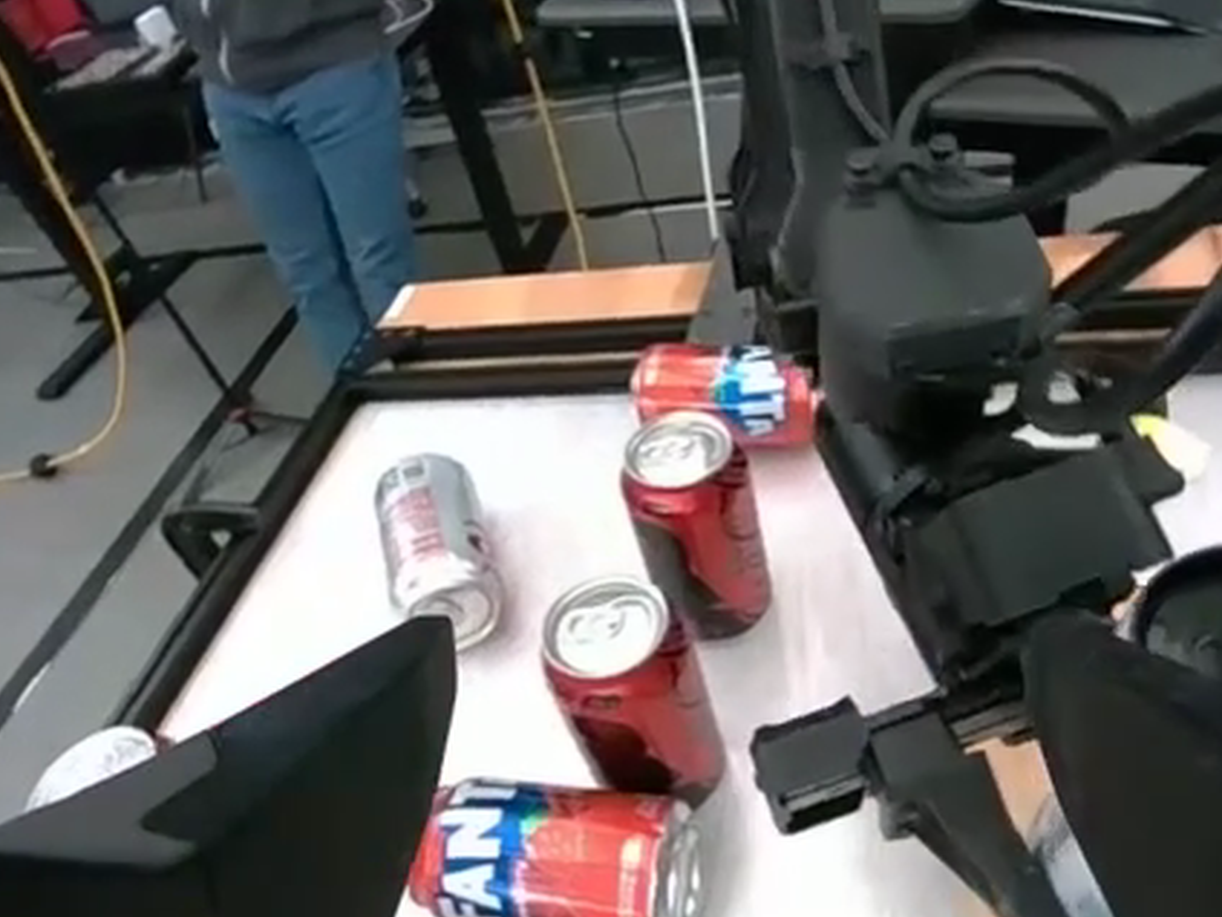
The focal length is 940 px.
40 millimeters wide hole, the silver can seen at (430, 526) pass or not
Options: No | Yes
No
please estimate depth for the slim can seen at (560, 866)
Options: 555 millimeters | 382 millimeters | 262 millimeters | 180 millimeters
382 millimeters
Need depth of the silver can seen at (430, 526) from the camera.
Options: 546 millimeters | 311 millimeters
546 millimeters
